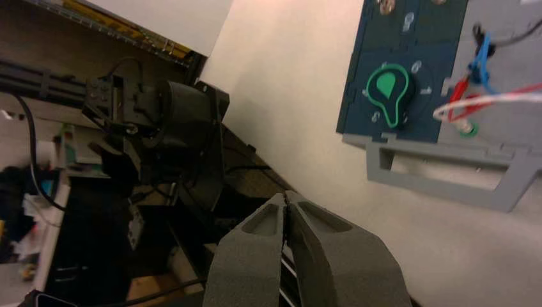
Work out how far the point at <233, 51> is from the camera's viewpoint. Answer: Close to 70.8 centimetres.
Where along the depth axis is the point at <267, 165>, counting from the camera? Answer: Somewhere near 55.9 centimetres.
Can you tell how far the point at <20, 45> is from the camera? Answer: Its depth is about 102.8 centimetres.
I'm trying to figure out how much farther back the point at <78, 193> is than the point at <437, 203>. Any idea? Answer: Approximately 149.9 centimetres.
Based on this photo, what's the distance between the point at <78, 193> and the point at <267, 165>? Answer: I'd say 182.3 centimetres.
depth from camera for the point at <425, 211> Answer: The camera is 33.3 centimetres from the point at <425, 211>.
What distance is the point at <445, 252> from the camera at? Answer: It's about 31.3 centimetres away.
Find the distance between the point at <437, 203> and the point at <445, 252>. Answer: They're about 5.6 centimetres apart.
